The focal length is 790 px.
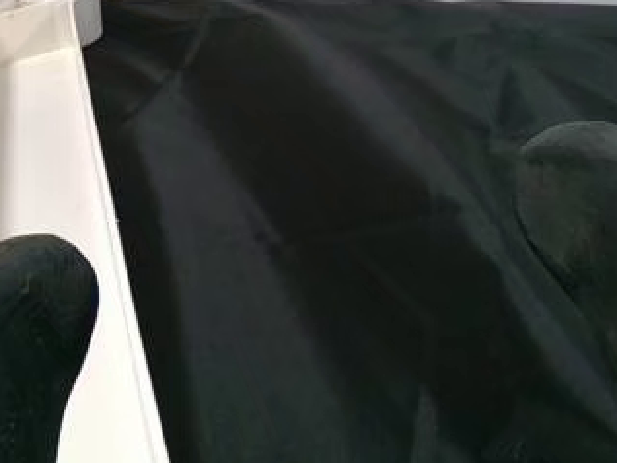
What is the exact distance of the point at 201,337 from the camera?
251 mm

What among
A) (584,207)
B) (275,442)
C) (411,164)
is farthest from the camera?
(411,164)

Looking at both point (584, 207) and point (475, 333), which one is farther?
point (475, 333)

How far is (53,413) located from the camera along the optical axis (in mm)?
84

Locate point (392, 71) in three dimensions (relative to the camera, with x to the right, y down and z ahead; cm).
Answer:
(4.8, -9.2, 45.1)

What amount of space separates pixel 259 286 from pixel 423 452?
3.27 inches

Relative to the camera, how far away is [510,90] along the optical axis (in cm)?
43.9

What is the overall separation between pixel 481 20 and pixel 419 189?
19.9 centimetres

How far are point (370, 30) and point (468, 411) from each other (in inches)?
12.54

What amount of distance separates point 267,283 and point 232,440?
0.235ft

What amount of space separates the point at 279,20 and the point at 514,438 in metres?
0.35

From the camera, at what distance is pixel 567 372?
253mm

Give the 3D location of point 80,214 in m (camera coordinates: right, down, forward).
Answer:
(-0.085, -0.006, 0.291)

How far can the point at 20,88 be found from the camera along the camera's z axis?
0.39 m

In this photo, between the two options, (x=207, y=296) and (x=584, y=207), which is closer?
(x=584, y=207)

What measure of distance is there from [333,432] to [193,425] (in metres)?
0.04

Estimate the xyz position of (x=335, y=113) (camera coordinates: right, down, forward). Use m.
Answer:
(0.014, -0.060, 0.399)

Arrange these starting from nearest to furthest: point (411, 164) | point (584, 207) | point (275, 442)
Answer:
point (584, 207) < point (275, 442) < point (411, 164)

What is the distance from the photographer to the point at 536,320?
0.27 m

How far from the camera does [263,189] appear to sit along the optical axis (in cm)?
33.1

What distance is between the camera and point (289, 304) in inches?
10.59

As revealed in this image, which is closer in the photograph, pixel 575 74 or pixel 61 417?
pixel 61 417

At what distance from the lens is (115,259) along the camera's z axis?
26.3 centimetres
